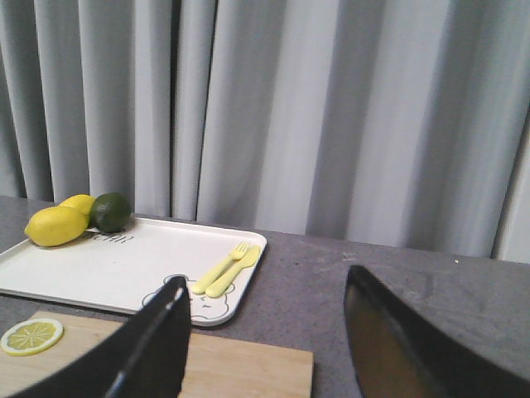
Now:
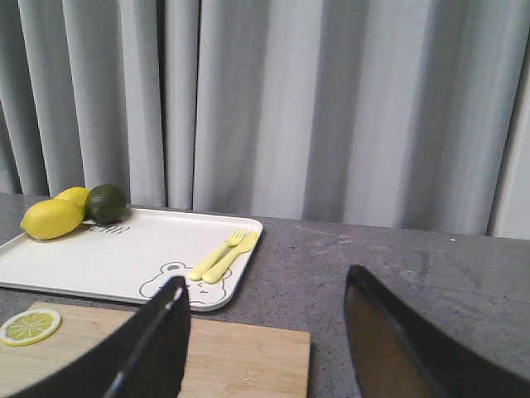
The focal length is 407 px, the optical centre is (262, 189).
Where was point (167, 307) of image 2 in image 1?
on the gripper
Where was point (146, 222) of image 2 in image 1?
[150, 232]
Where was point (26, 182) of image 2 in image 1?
[30, 186]
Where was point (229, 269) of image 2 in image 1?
[232, 284]
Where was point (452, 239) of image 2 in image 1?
[456, 260]
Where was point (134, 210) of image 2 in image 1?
[138, 219]
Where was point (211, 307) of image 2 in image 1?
[213, 322]
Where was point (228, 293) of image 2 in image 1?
[230, 308]
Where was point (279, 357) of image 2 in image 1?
[282, 378]
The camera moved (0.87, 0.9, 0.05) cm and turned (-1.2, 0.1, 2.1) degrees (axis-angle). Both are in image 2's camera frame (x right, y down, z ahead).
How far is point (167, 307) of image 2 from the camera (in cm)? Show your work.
Match in image 1: it moves with the camera, so can't triangulate
Depth by eye ≈ 9.2 cm
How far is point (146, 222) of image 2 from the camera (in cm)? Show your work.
Match in image 1: (150, 232)
Lens distortion: small
With the camera's turn undone = (150, 232) rotated by (1.2, -0.1, -2.1) degrees = (151, 227)
Shift in x = 151 - 146 = 5 px, too small to triangulate
Depth by eye ≈ 73.9 cm
